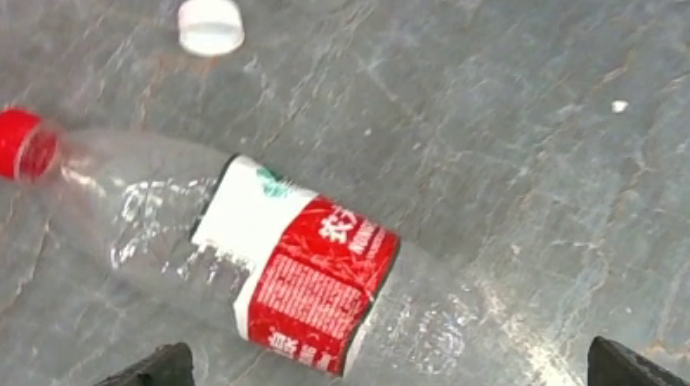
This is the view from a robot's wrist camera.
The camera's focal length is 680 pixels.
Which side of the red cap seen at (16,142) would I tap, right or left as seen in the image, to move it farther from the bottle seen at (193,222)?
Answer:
right
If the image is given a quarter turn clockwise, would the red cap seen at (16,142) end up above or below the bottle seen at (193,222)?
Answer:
above
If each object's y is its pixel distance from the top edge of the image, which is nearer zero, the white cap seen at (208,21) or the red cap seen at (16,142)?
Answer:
the white cap
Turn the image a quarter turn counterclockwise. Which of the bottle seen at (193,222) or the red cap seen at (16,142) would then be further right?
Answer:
the bottle
